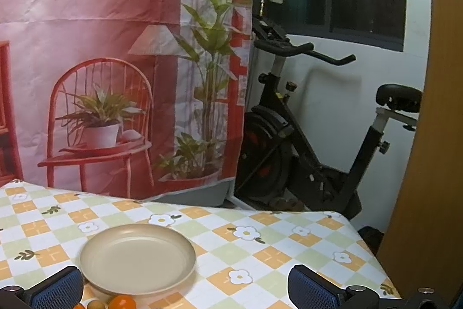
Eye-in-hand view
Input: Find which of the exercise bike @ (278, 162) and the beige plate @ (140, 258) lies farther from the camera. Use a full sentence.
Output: Out of the exercise bike @ (278, 162) and the beige plate @ (140, 258), the one further from the camera is the exercise bike.
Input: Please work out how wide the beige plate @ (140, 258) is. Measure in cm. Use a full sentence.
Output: From the image, the width of the beige plate @ (140, 258) is estimated at 19.5 centimetres.
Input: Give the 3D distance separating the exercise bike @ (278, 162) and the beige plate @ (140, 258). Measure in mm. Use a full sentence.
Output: Measured in 3D, the distance from the exercise bike @ (278, 162) to the beige plate @ (140, 258) is 1128 millimetres.
